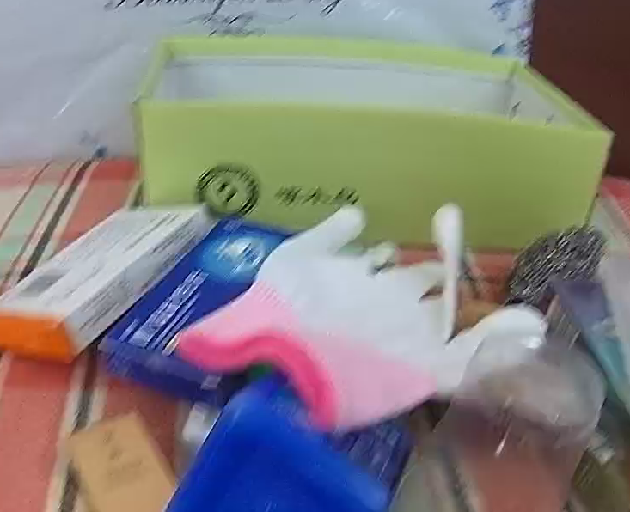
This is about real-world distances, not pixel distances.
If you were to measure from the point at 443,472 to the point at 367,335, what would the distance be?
6.5 cm

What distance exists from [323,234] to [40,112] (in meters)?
0.304

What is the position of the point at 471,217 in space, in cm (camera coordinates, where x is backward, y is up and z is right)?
(-38.1, 2.5, 9.5)

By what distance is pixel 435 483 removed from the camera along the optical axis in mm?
241

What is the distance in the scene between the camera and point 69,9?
16.85 inches

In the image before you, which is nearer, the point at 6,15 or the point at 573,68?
the point at 6,15

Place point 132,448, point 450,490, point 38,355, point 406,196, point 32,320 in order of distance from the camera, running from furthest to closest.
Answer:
1. point 406,196
2. point 38,355
3. point 32,320
4. point 450,490
5. point 132,448

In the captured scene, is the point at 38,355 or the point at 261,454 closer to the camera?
the point at 261,454

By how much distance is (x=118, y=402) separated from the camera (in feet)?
0.865

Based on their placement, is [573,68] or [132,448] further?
[573,68]

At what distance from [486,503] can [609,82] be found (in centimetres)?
42.7

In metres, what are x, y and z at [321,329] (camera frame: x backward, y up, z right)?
(-0.240, -0.028, 0.002)

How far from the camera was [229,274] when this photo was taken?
0.286m

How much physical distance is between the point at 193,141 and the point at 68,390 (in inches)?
5.83

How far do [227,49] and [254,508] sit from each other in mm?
374

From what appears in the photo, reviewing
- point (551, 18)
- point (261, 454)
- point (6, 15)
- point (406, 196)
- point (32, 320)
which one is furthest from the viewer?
point (551, 18)

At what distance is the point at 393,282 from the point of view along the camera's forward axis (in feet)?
0.919

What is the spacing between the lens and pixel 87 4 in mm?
429

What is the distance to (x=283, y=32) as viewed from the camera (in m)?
0.465

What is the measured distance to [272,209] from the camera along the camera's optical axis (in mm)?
364

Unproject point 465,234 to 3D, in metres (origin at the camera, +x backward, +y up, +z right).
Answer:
(-0.388, 0.016, 0.093)

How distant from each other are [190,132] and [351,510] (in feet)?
0.760

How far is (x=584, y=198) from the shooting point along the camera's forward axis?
0.379 m
